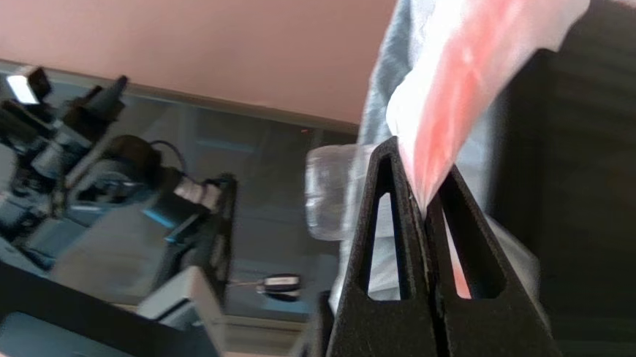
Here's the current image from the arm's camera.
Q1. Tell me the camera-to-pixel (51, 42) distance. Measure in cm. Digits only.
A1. 85.2

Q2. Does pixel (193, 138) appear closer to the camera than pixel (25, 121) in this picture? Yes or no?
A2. no

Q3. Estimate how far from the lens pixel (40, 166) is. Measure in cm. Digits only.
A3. 74.7

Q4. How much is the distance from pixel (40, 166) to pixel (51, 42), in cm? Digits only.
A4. 24.3

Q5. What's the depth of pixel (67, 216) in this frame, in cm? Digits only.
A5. 79.9

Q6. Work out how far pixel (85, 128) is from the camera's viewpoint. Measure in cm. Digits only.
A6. 71.0

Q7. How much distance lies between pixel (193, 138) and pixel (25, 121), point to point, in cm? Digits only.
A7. 31.7

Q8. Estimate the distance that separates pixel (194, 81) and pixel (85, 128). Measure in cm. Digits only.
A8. 23.6

